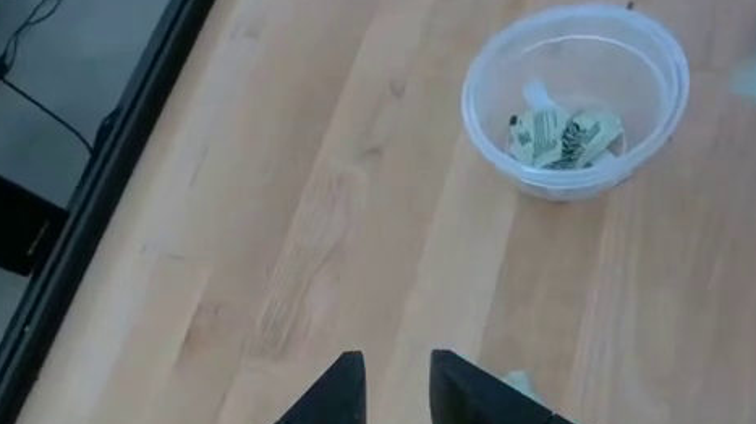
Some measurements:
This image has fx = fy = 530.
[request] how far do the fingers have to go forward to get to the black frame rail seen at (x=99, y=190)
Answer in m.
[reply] about 0.309 m
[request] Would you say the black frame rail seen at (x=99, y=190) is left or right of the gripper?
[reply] left
